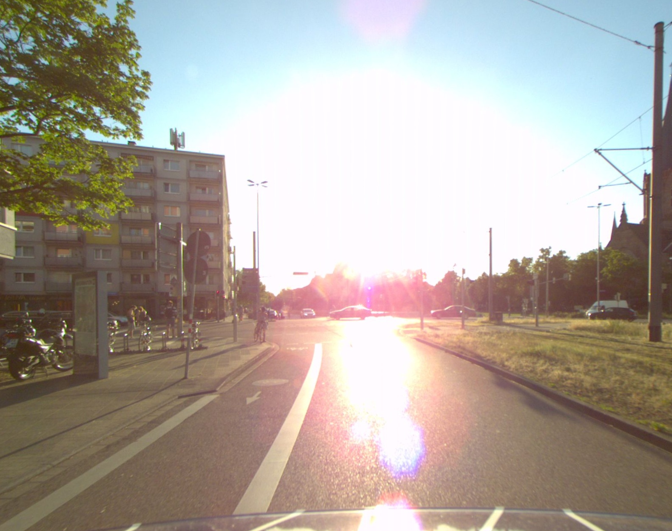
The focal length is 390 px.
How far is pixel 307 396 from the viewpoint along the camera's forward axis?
710 cm

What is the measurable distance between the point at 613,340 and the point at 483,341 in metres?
5.13

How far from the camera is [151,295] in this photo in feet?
161

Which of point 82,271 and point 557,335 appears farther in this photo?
point 82,271

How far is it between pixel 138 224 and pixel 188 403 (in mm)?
48955

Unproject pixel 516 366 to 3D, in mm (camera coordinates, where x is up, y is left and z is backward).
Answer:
(-2401, -4345, -8664)

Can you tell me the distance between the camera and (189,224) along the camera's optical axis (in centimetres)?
5071

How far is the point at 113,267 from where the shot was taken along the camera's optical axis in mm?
48453

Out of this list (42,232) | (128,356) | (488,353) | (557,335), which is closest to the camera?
(488,353)

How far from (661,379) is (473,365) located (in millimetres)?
3657

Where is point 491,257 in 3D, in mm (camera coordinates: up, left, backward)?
(538, -11876, -28732)

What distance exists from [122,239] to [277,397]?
4777 centimetres

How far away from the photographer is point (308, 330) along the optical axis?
25356 mm

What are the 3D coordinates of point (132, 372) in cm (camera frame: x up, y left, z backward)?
(-279, 516, -1018)

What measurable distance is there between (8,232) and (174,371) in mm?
16002

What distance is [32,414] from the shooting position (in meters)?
6.40

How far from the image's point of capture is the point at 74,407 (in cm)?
674

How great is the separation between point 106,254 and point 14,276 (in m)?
9.18

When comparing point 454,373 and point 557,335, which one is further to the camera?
point 557,335

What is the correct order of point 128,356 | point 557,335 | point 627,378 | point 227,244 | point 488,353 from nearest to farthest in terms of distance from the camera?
point 627,378 < point 488,353 < point 128,356 < point 557,335 < point 227,244

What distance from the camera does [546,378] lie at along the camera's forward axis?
23.4 ft

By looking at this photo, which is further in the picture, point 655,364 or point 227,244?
point 227,244

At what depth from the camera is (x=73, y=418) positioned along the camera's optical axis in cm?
614
